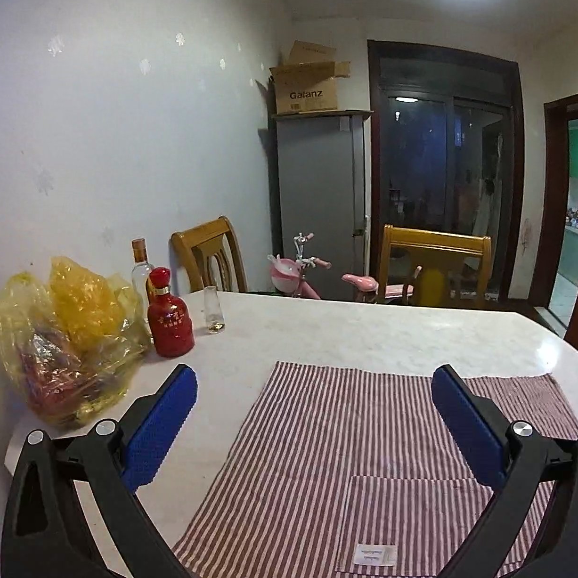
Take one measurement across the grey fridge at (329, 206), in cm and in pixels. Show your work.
Real size ≈ 56.9 cm
Edges: (280, 206), (364, 207)
Size in the image = √((364 - 280)² + (207 - 206)²) = 84 px
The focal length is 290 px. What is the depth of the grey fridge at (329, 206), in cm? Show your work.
Depth = focal length × real size / size in the image = 290 × 56.9 / 84 = 196.4 cm
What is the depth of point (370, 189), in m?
2.474
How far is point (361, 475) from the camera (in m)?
0.328
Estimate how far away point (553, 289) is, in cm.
234.7
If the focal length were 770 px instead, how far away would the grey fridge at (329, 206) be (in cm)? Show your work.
Depth = focal length × real size / size in the image = 770 × 56.9 / 84 = 521.6 cm
